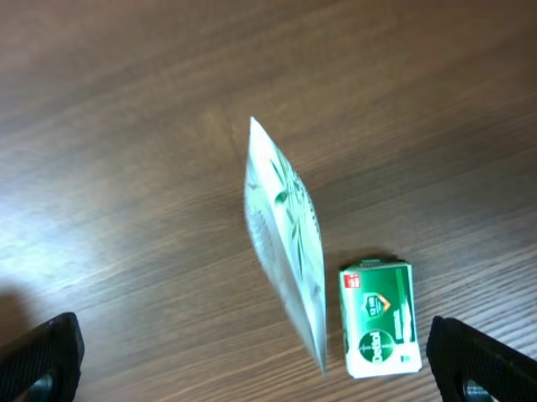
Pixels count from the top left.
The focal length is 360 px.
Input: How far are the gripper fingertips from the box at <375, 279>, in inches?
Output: 8.4
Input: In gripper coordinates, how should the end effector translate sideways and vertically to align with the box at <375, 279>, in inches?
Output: 3.4 to the right; 4.2 down
